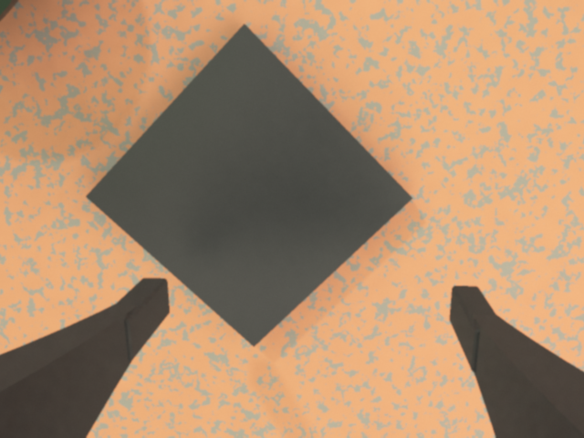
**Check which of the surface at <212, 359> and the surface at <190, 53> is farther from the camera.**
The surface at <212, 359>

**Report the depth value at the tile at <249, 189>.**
Approximately 17 centimetres

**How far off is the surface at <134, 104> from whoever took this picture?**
Approximately 17 centimetres

